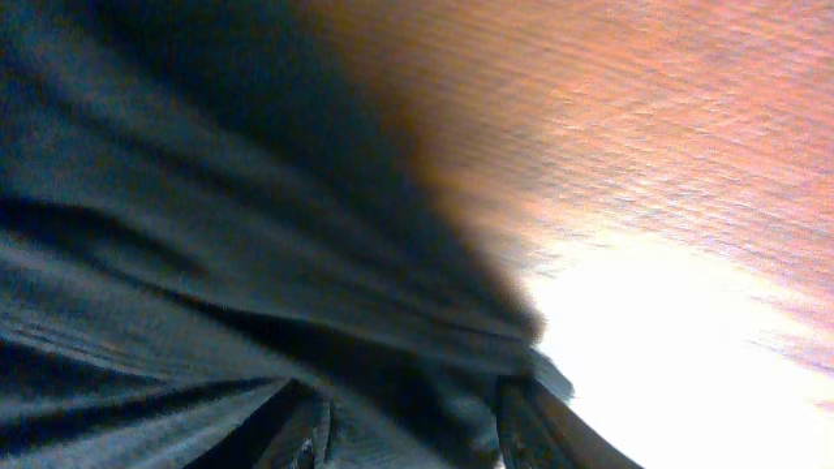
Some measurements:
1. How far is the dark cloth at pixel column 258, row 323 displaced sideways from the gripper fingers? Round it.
Left 0.04 m.
